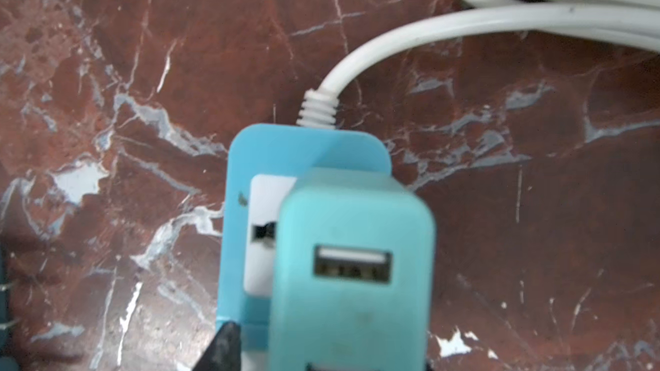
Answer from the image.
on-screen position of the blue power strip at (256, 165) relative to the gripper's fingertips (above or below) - Above.
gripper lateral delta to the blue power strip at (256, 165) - Left: 1.7 cm.
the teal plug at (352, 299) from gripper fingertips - 5.0 cm.
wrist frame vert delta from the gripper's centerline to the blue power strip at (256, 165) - Up: 3.8 cm.
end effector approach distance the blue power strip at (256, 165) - 2.5 cm.
